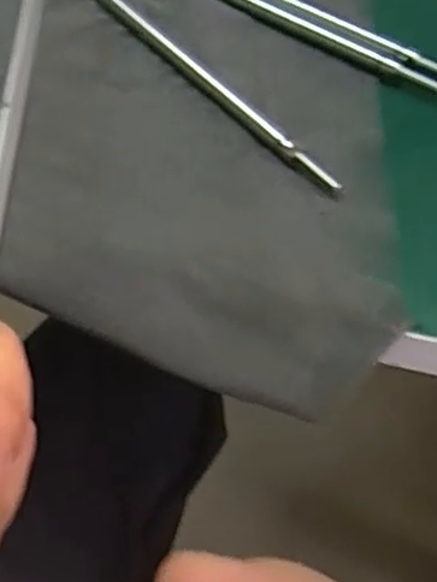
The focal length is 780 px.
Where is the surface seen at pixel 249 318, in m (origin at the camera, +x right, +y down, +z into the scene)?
(0.010, 0.008, 0.240)

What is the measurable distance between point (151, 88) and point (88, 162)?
0.147ft

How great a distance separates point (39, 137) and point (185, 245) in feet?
0.246

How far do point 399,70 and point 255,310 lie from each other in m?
0.115

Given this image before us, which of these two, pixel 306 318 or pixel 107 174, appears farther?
pixel 107 174

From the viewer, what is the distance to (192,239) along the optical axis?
25.1cm

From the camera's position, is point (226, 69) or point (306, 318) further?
point (226, 69)

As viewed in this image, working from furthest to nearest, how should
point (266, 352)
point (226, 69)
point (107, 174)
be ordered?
point (226, 69) > point (107, 174) > point (266, 352)

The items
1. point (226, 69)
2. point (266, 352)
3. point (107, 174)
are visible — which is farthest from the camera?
point (226, 69)

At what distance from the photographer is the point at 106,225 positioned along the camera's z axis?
0.255m

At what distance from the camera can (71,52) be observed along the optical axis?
308mm

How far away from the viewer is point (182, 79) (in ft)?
0.975

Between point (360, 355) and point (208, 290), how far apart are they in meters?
0.051

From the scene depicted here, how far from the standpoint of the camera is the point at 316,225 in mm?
256

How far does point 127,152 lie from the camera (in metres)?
0.272

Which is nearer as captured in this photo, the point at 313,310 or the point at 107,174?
the point at 313,310

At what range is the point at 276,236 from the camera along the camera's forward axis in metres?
0.252

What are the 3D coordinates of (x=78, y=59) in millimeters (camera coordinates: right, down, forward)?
(-55, -92, 305)

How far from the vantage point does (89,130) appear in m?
0.281

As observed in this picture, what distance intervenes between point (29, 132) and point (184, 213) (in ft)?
0.229

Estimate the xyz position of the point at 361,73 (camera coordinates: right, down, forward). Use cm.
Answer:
(5.5, -8.4, 29.2)

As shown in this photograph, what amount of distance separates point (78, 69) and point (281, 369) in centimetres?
14.8

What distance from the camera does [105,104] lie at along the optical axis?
0.945 feet
